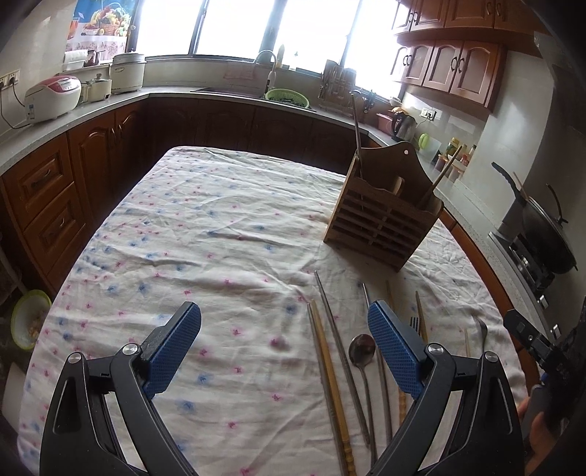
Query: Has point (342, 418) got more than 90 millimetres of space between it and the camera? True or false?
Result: true
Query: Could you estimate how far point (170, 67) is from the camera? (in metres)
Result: Roughly 1.333 metres from the viewpoint.
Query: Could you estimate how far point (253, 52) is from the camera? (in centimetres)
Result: Maybe 145.1 centimetres.
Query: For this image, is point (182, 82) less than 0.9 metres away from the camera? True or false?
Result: false
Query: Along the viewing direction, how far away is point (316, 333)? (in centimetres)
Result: Roughly 22.8 centimetres.
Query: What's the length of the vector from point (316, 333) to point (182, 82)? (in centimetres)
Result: Just about 206.3 centimetres.
